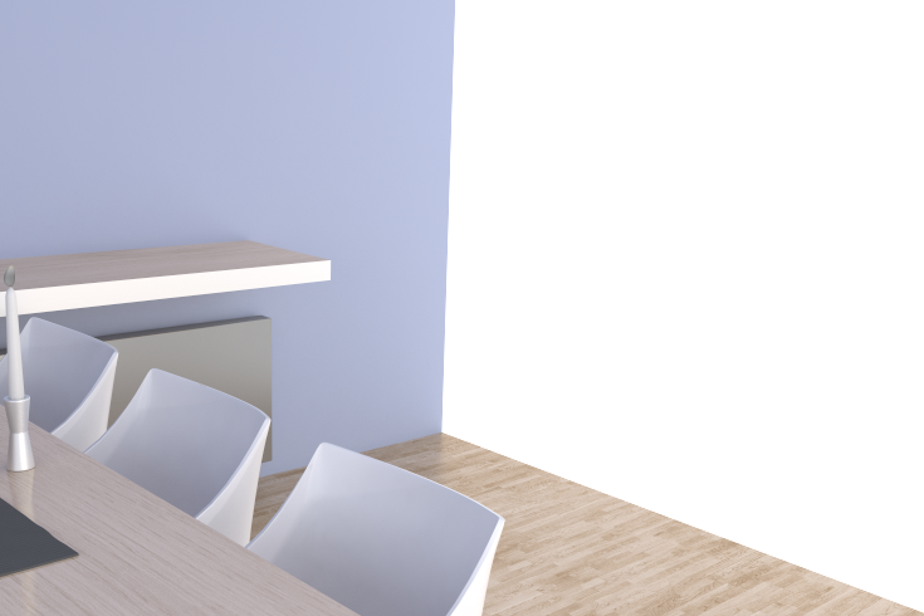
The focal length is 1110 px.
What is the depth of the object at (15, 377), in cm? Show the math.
Endpoints: (9, 266), (20, 471)
True span ≈ 34.1 cm
Apparent span = √((20 − 9)² + (471 − 266)²) = 205 px
Distance from the camera = focal length × true span / apparent span = 1110 × 34.1 / 205 = 184.6 cm
